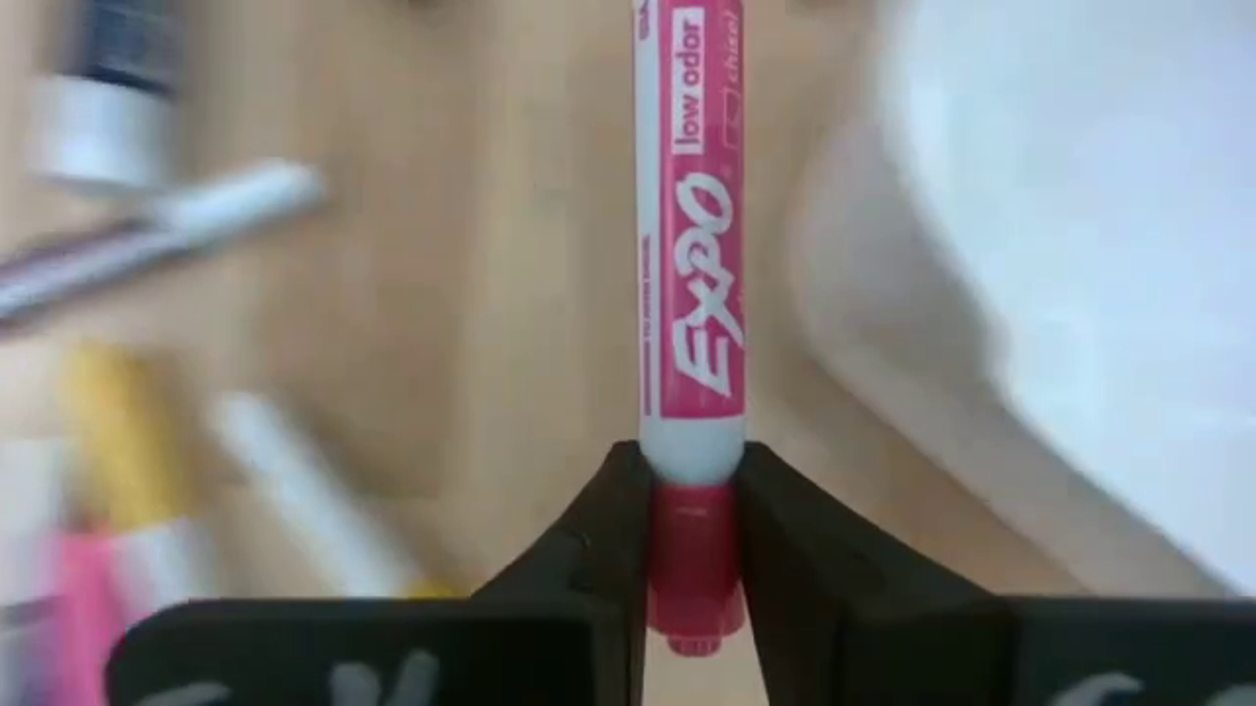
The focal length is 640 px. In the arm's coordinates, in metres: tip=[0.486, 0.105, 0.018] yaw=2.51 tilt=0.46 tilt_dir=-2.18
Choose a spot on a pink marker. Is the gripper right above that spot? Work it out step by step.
Pink marker: at (691, 89)
Going straight down, the gripper lands at: (693, 463)
Error right in the picture ≈ -0.003 m
Error up in the picture ≈ 0.053 m
Picture right, in the arm's axes = (cos(yaw), sin(yaw)) = (cos(2.51), sin(2.51)) = (-0.807, 0.590)
Picture up, in the arm's axes = (-sin(yaw), cos(yaw)) = (-0.590, -0.807)
Move = error right * picture right + error up * picture up = -0.003 * (-0.807, 0.590) + 0.053 * (-0.590, -0.807) = (-0.029, -0.045) m
New position = tip + move = (0.486, 0.105) + (-0.029, -0.045) = (0.457, 0.060) m
Distance to move = sqrt((-0.029)^2 + (-0.045)^2) = 0.054 m
Lined up (within 0.02 m)? 0.054 >= 0.02, so no
